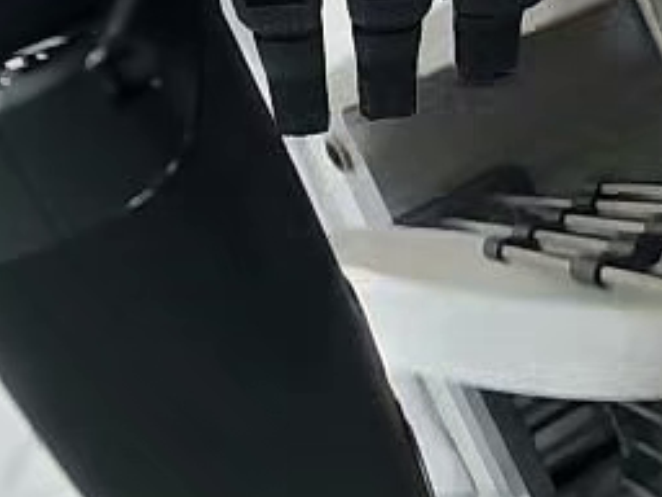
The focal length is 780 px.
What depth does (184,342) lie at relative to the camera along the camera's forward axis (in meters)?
0.066

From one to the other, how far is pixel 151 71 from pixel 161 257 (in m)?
0.015

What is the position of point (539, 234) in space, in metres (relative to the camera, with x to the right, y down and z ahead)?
(0.081, -0.007, 0.312)

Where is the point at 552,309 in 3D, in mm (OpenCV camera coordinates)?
(61, 16, 223)

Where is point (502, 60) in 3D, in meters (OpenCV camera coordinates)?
(0.035, -0.039, 0.161)

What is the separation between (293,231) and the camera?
0.070 meters

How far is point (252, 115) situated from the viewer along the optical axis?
0.216ft

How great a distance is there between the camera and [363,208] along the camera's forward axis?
0.457 metres

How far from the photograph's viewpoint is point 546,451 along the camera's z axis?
45.3 cm

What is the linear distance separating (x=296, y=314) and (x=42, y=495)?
0.557 meters

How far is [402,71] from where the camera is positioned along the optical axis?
16.4 cm

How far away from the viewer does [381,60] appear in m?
0.158

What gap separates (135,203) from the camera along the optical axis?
58mm

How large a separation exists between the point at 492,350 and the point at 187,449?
0.536 feet

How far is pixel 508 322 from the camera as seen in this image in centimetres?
22.4
